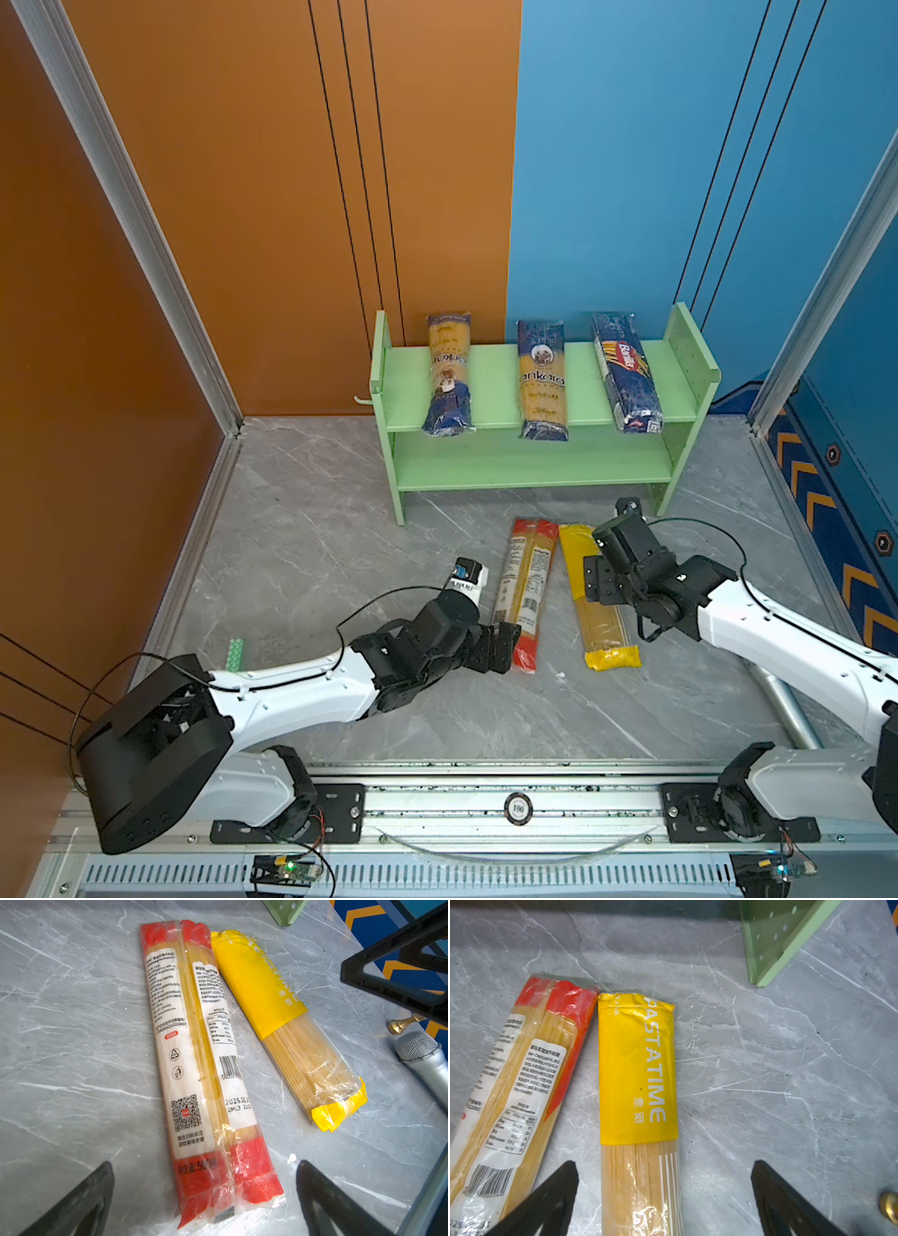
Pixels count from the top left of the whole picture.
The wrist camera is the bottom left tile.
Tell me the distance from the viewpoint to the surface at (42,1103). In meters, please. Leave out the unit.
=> 0.132
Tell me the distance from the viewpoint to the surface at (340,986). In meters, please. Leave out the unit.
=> 0.377
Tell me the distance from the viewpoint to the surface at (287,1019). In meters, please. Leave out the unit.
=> 0.227
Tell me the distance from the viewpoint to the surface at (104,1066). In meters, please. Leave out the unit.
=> 0.160
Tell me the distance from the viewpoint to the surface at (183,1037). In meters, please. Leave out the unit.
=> 0.166
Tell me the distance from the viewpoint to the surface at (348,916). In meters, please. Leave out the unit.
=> 0.546
